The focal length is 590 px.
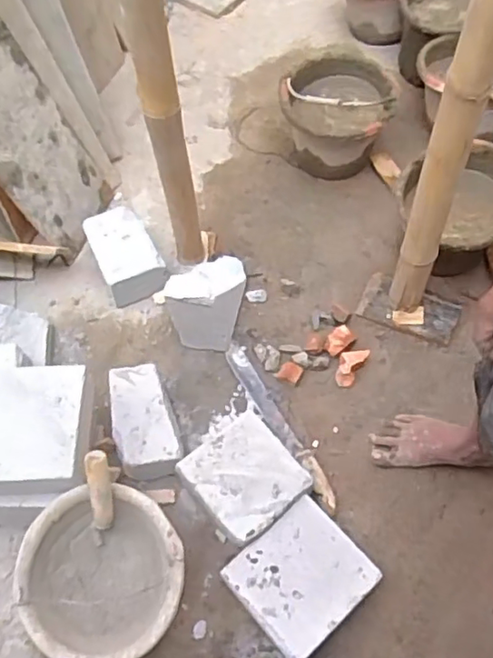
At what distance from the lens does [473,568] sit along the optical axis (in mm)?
1077

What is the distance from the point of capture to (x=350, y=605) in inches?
38.35

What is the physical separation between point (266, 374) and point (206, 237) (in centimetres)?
39.4

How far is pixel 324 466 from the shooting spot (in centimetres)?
117.4

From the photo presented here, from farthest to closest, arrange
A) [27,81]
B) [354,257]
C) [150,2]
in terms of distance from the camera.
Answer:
[354,257] → [27,81] → [150,2]

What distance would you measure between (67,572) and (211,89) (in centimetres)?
146.7

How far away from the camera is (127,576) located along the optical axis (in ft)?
3.370

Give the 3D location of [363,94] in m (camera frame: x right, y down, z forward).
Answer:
(0.309, -0.619, 1.583)

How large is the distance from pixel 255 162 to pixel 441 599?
1.149m

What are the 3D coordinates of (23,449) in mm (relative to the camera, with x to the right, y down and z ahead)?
(-368, 198, 970)

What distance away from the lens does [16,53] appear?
4.166 ft

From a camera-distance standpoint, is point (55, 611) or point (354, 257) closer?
point (55, 611)

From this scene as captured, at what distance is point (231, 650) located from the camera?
1011mm

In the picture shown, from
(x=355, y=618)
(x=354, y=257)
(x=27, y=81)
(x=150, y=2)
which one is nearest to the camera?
(x=150, y=2)

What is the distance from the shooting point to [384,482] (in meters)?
1.160

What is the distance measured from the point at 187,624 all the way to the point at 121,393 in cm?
43.7

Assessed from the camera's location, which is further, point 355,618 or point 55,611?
point 355,618

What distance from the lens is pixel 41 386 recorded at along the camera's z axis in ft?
3.370

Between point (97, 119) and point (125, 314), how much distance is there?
57.4cm

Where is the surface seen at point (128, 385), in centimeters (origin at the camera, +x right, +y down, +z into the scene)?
(-23.5, 11.3, 117.5)

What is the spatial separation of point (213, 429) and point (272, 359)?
7.92 inches

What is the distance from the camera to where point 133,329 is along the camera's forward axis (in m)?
1.364

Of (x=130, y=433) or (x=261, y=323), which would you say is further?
(x=261, y=323)
